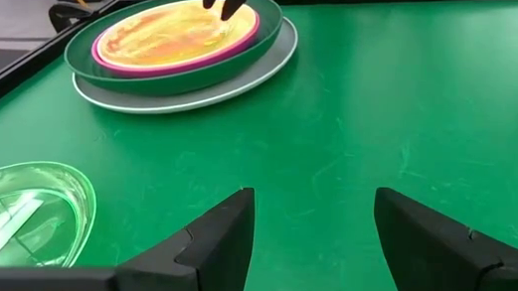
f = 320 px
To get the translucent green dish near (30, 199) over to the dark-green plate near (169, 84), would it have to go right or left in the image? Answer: right
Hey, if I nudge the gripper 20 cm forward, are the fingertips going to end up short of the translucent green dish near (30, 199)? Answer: no
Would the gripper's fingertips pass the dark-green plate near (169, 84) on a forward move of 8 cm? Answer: no
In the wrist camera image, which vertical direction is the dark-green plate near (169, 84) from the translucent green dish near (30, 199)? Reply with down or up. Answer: up
